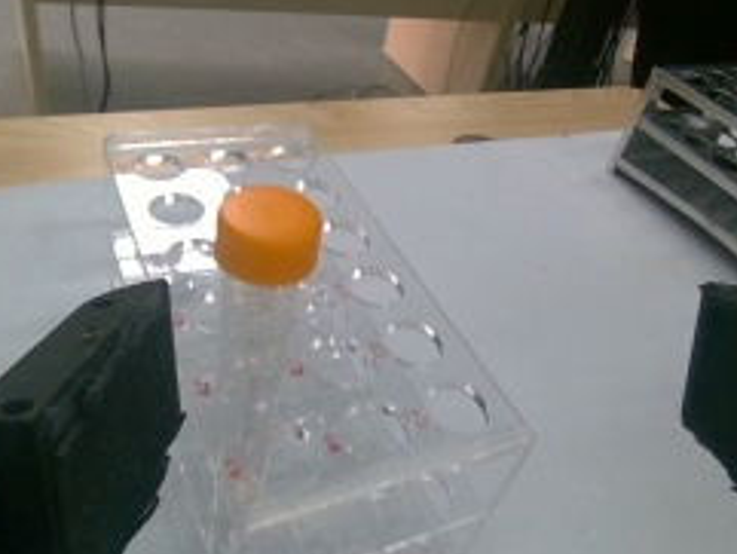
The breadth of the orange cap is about two centimetres.
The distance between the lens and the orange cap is thirteen centimetres.
